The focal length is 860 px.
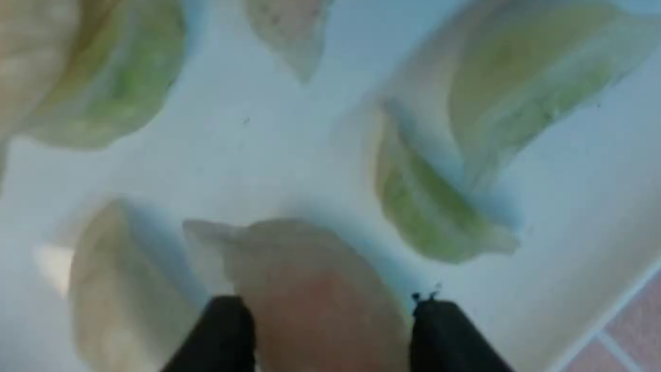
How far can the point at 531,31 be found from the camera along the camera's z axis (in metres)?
0.209

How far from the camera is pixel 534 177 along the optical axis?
0.746 feet

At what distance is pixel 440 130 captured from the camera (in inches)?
8.57

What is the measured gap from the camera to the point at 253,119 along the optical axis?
213mm

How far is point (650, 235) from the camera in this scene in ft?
0.775

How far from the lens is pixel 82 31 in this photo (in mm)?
196

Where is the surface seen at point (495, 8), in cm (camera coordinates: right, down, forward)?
(4.1, -4.4, 21.3)

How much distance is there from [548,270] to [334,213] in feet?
0.202

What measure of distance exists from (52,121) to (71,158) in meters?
0.013

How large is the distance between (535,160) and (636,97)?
0.031m

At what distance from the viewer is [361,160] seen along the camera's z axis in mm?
218

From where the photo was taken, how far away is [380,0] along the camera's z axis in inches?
8.28

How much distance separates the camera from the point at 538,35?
0.208 metres

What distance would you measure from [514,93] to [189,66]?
0.079 meters

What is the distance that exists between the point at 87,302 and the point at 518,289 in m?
0.112

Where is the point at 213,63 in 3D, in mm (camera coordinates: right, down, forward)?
(-29, -30, 209)

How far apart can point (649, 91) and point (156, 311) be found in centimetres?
13.8

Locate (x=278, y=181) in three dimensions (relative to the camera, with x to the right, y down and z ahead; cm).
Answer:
(-1.3, -0.1, 21.6)
